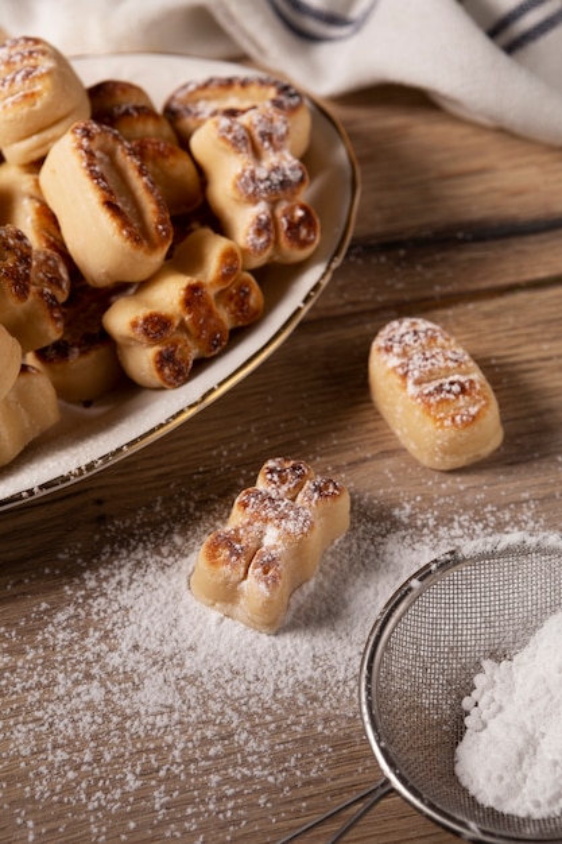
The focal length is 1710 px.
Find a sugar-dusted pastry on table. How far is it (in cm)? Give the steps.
Position in the image: (270, 544)
Opposite edges: (219, 611), (321, 476)
Apparent size = √((321 - 219)² + (611 - 476)²) = 169 px
Actual size ≈ 3.9 cm
Distance from the camera = focal length · actual size / apparent size = 1710 · 3.9 / 169 = 39.5 cm
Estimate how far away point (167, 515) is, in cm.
42.0
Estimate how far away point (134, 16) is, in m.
0.528
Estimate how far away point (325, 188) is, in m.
0.467
